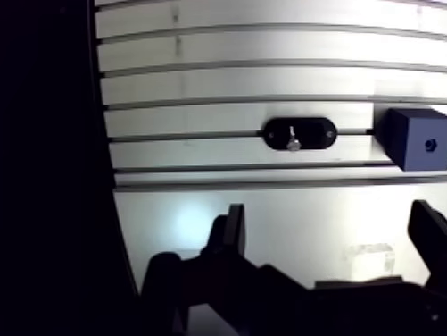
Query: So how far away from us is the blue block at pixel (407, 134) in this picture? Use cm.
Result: 42.2
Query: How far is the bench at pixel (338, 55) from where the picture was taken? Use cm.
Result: 44.7
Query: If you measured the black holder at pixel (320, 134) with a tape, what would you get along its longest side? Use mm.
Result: 111
